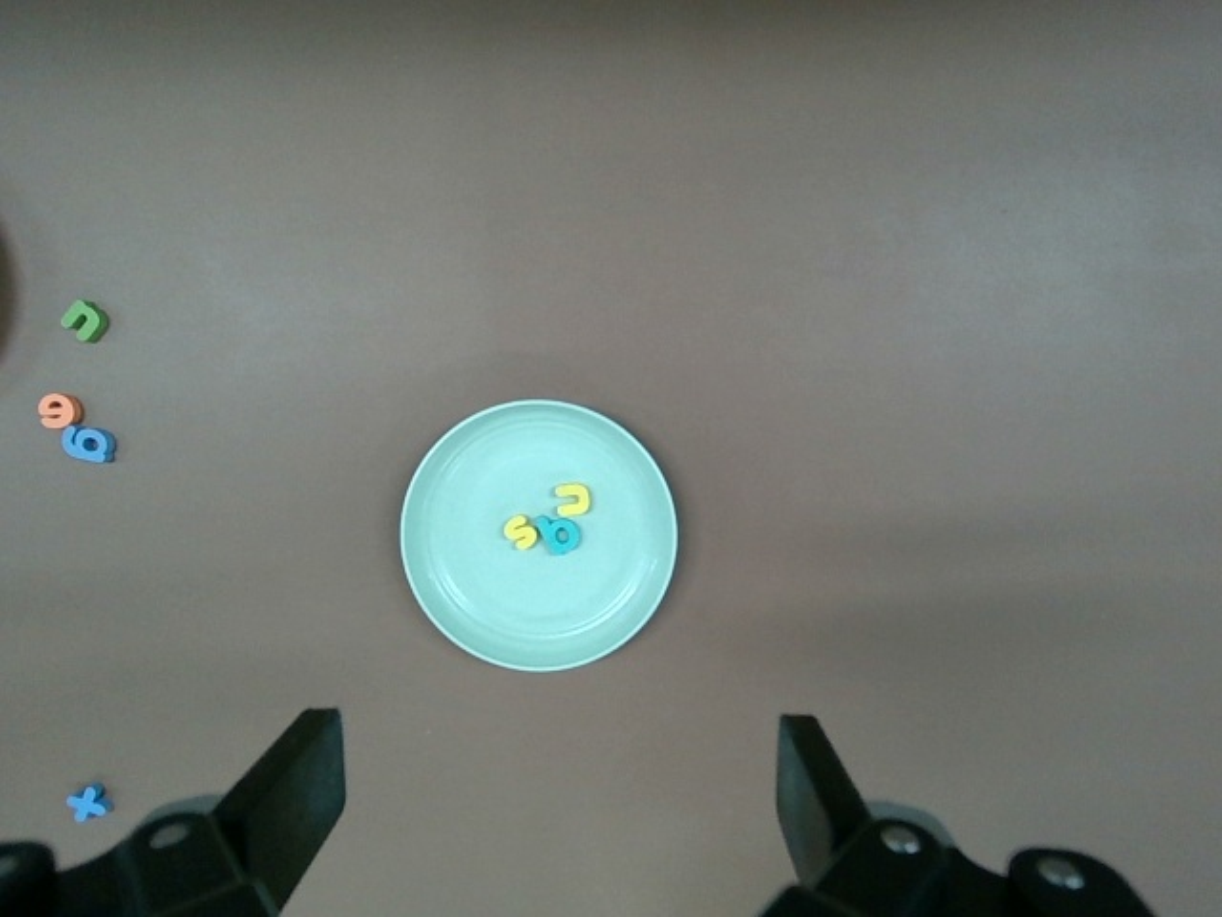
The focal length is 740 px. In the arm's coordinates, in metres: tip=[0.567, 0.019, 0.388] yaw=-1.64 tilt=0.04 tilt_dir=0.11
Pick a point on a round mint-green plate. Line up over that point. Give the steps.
Round mint-green plate: at (531, 610)
Where the gripper would land: (600, 503)
Offset right in the image ≈ -0.053 m
Offset up in the image ≈ -0.082 m
Image right, in the arm's axes = (cos(yaw), sin(yaw)) = (cos(-1.64), sin(-1.64)) = (-0.069, -0.998)
Image up, in the arm's axes = (-sin(yaw), cos(yaw)) = (0.998, -0.069)
Move = offset right × image right + offset up × image up = -0.053 × (-0.069, -0.998) + (-0.082) × (0.998, -0.069) = (-0.078, 0.059) m
Target = tip + move = (0.567, 0.019) + (-0.078, 0.059) = (0.489, 0.078) m
Length of the move = √((-0.078)² + 0.059²) = 0.098 m
Lined up already (within 0.02 m)? 0.098 ≥ 0.02, so no
